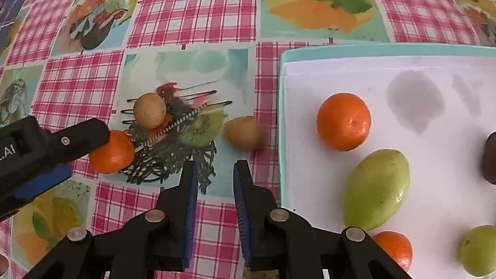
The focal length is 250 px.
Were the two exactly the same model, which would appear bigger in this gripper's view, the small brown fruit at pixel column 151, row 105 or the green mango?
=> The green mango.
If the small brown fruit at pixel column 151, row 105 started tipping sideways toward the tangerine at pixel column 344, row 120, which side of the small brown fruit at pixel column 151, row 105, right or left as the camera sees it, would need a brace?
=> Right.
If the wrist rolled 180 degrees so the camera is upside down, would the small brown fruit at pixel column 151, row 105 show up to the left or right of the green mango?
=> Right.
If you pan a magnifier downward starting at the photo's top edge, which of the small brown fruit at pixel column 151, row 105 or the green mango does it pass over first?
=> The small brown fruit.
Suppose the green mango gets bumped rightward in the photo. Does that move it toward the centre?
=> No.
